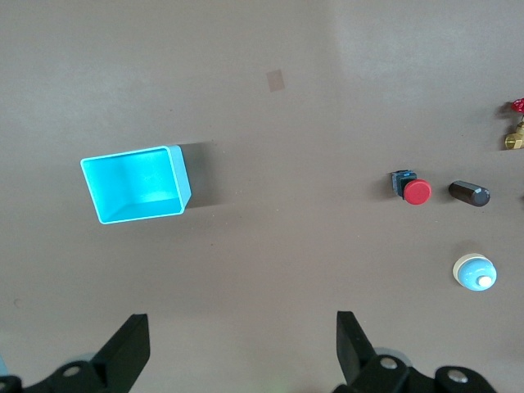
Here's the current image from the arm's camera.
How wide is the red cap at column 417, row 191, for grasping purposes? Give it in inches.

1.6

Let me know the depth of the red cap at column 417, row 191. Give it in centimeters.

45.9

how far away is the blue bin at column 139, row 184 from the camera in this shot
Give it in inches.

22.1

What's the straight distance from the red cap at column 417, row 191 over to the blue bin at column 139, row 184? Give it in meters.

0.457

